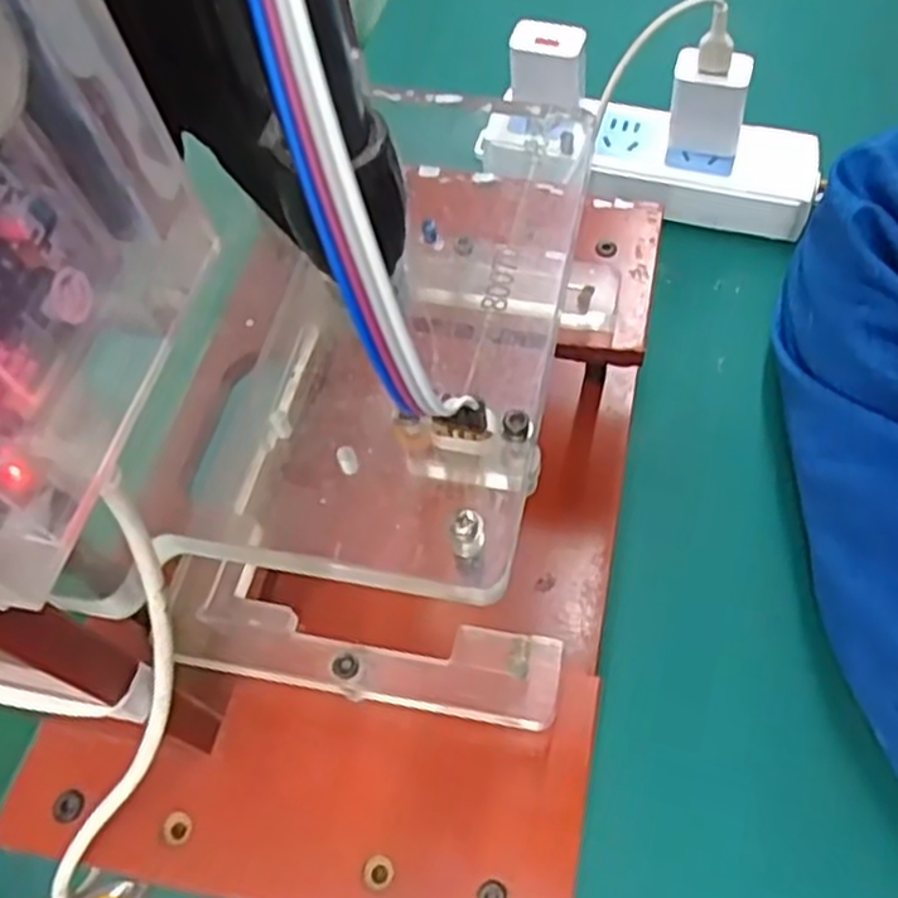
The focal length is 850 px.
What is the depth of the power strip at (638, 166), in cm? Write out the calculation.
Opposite edges: (480, 134), (818, 191)
Real size: about 18.1 cm
Size in the image = sqrt((818 - 480)^2 + (191 - 134)^2) = 343 px
Depth = focal length * real size / size in the image = 850 * 18.1 / 343 = 44.9 cm
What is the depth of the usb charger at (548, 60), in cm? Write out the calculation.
Opposite edges: (548, 21), (548, 109)
Real size: about 4.5 cm
Size in the image = 109 - 21 = 88 px
Depth = focal length * real size / size in the image = 850 * 4.5 / 88 = 43.5 cm
